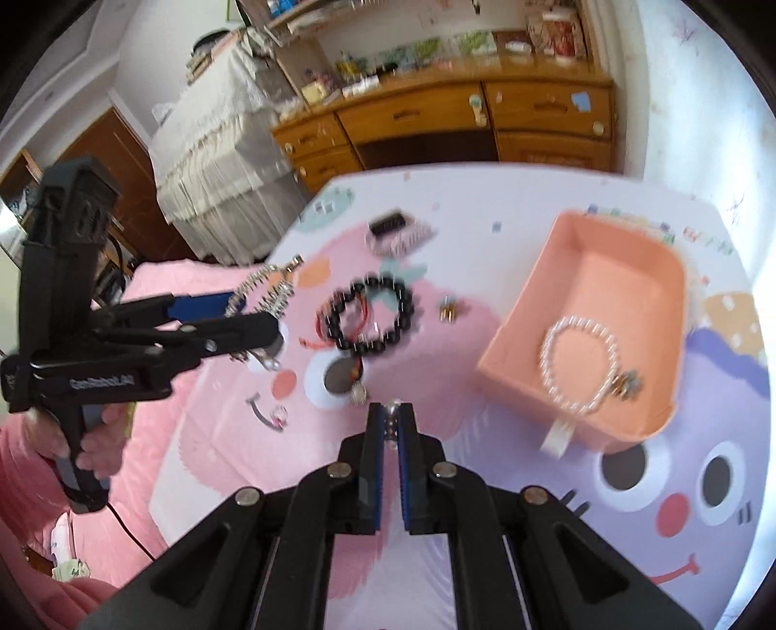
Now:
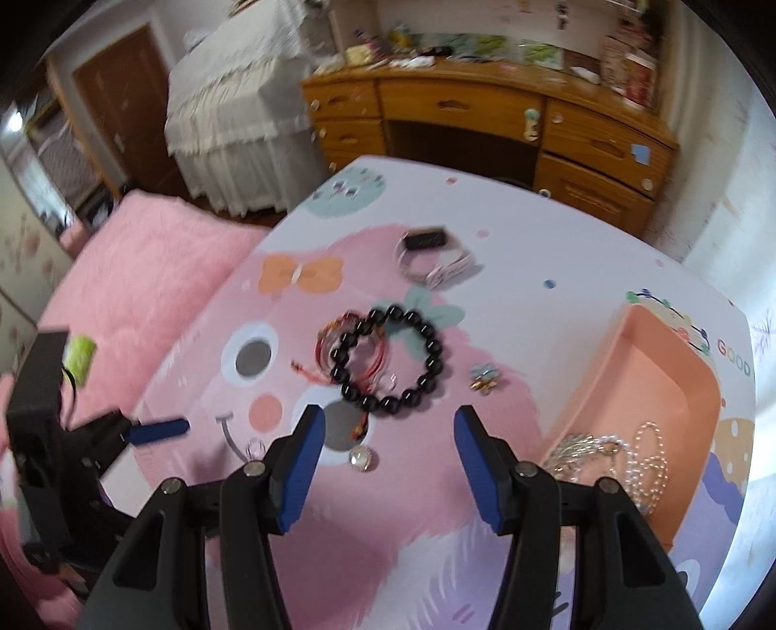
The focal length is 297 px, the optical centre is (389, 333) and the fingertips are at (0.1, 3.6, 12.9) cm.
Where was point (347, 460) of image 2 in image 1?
[348, 400]
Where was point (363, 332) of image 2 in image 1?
[348, 300]
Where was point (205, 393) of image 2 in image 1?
[235, 387]
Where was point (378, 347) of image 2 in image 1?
[362, 310]
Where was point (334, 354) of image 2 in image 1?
[329, 321]
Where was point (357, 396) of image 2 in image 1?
[349, 346]
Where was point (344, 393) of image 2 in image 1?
[339, 347]
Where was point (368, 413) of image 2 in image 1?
[361, 357]
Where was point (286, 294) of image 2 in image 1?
[289, 295]
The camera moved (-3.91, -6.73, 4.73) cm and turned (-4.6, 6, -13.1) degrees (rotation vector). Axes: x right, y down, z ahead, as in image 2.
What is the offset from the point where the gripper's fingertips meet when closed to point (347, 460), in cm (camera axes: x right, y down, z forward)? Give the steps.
Same point in image 1: (348, 400)
Lens distortion: too large to triangulate
Estimated depth ≈ 20.2 cm
Right of the camera ≈ -3.1 cm
Down from the camera ≈ 9.3 cm
Offset = (right, down, depth) − fingertips = (-3.1, 9.3, 20.2) − (0.1, 3.6, 12.9) = (-3.2, 5.7, 7.3) cm
If I closed now, would that point be between the fingertips? no
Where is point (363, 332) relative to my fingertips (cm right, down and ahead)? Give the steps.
Same point in image 1: (348, 300)
Lens distortion: small
With the camera's turn undone = (348, 300) rotated by (4.6, -6, 13.1) degrees = (327, 263)
Parallax in y = 263 − 332 = -69 px
Pixels from centre = 263 − 333 = -70 px
Depth = (focal length × move down − pixels from centre × move ahead) ÷ parallax = (297 × (-6.73) − (-70) × 4.73) ÷ (-69) = (-1998.81 − (-331.1)) ÷ (-69) = -1667.71 ÷ (-69) = 24.2 cm
Right of the camera = (x − centre x) × depth ÷ focal length = (363 − 389) × 24.2 ÷ 297 = -2.1 cm
Down from the camera = (y − centre y) × depth ÷ focal length = (332 − 333) × 24.2 ÷ 297 = -0.1 cm
Offset = (right, down, depth) − fingertips = (-2.1, -0.1, 24.2) − (0.1, 3.6, 12.9) = (-2.2, -3.7, 11.3) cm
If I closed now, would that point be between the fingertips? no
